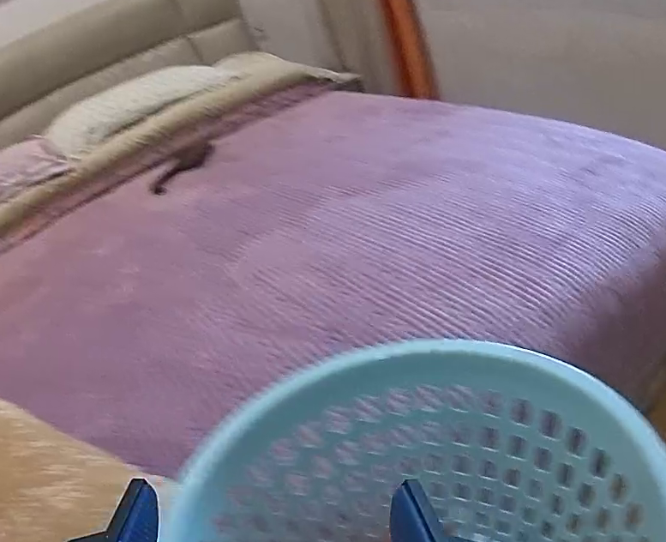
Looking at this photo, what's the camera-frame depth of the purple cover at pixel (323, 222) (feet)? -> 3.0
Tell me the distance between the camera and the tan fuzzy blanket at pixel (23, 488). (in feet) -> 0.8
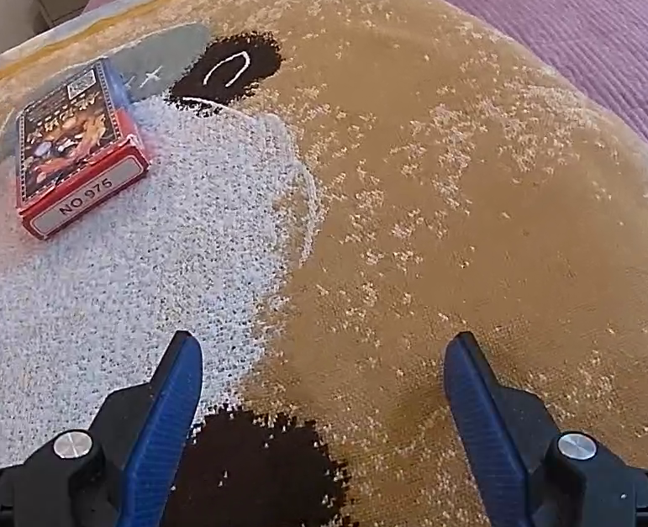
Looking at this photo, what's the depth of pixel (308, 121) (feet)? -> 0.6
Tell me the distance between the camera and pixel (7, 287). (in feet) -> 0.6
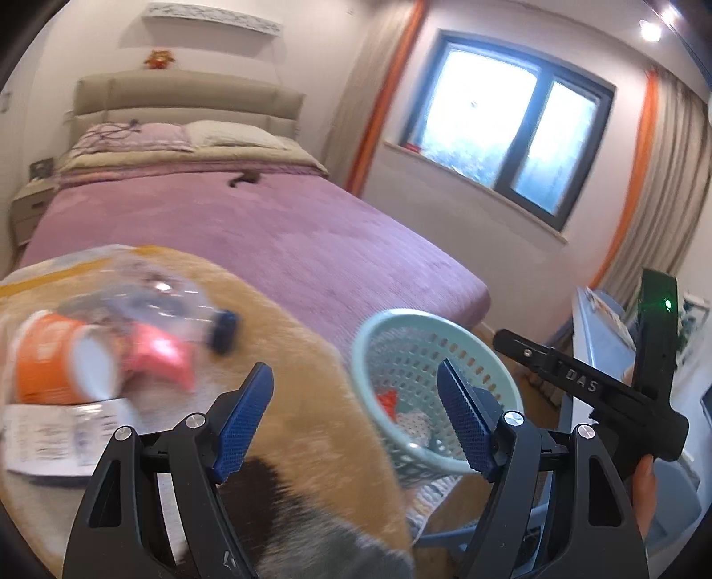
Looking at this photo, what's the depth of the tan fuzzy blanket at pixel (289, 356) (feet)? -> 0.8
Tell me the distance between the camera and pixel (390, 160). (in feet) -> 7.0
